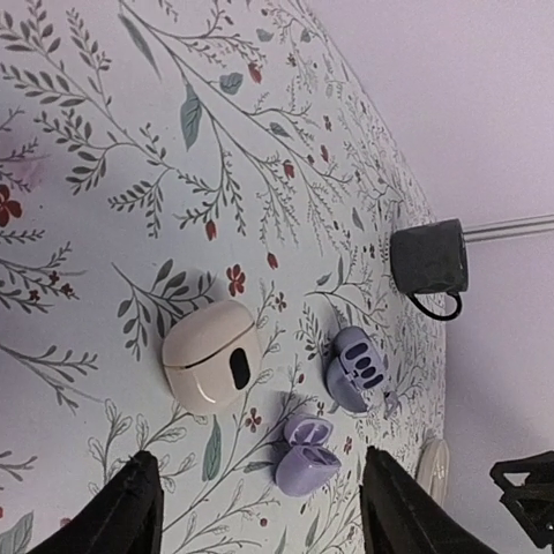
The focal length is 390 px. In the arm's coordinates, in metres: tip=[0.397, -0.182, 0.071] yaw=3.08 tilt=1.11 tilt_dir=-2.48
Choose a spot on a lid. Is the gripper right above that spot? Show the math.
Lid: at (211, 328)
Where the gripper would land: (101, 427)
Offset right in the picture ~ 0.041 m
Offset up in the picture ~ 0.041 m
Picture right, in the arm's axes = (cos(yaw), sin(yaw)) = (cos(3.08), sin(3.08)) = (-0.998, 0.062)
Picture up, in the arm's axes = (-sin(yaw), cos(yaw)) = (-0.062, -0.998)
Move = offset right * picture right + offset up * picture up = 0.041 * (-0.998, 0.062) + 0.041 * (-0.062, -0.998) = (-0.043, -0.038) m
Goal = tip + move = (0.397, -0.182) + (-0.043, -0.038) = (0.354, -0.220) m
Distance to move = sqrt((-0.043)**2 + (-0.038)**2) = 0.057 m
Lined up (within 0.02 m)? 0.057 >= 0.02, so no
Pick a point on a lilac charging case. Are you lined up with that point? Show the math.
Lilac charging case: at (308, 464)
Where the gripper would land: (101, 427)
Offset right in the picture ~ 0.114 m
Offset up in the picture ~ -0.036 m
Picture right, in the arm's axes = (cos(yaw), sin(yaw)) = (cos(3.08), sin(3.08)) = (-0.998, 0.062)
Picture up, in the arm's axes = (-sin(yaw), cos(yaw)) = (-0.062, -0.998)
Move = offset right * picture right + offset up * picture up = 0.114 * (-0.998, 0.062) + (-0.036) * (-0.062, -0.998) = (-0.112, 0.043) m
Goal = tip + move = (0.397, -0.182) + (-0.112, 0.043) = (0.285, -0.139) m
Distance to move = sqrt((-0.112)**2 + 0.043**2) = 0.120 m
Lined up (within 0.02 m)? 0.120 >= 0.02, so no
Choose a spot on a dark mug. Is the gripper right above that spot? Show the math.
Dark mug: at (427, 253)
Where the gripper would land: (101, 427)
Offset right in the picture ~ 0.371 m
Offset up in the picture ~ 0.134 m
Picture right, in the arm's axes = (cos(yaw), sin(yaw)) = (cos(3.08), sin(3.08)) = (-0.998, 0.062)
Picture up, in the arm's axes = (-sin(yaw), cos(yaw)) = (-0.062, -0.998)
Move = offset right * picture right + offset up * picture up = 0.371 * (-0.998, 0.062) + 0.134 * (-0.062, -0.998) = (-0.379, -0.111) m
Goal = tip + move = (0.397, -0.182) + (-0.379, -0.111) = (0.018, -0.293) m
Distance to move = sqrt((-0.379)**2 + (-0.111)**2) = 0.395 m
Lined up (within 0.02 m)? 0.395 >= 0.02, so no
